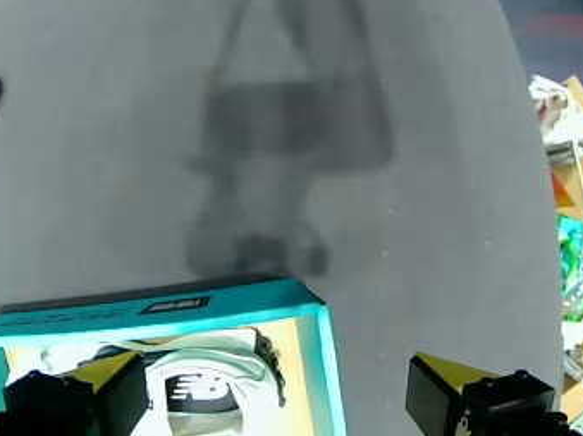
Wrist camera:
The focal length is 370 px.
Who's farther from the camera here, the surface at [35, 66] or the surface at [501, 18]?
The surface at [501, 18]
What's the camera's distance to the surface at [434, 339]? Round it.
38 cm
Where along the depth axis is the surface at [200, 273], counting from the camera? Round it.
35 cm
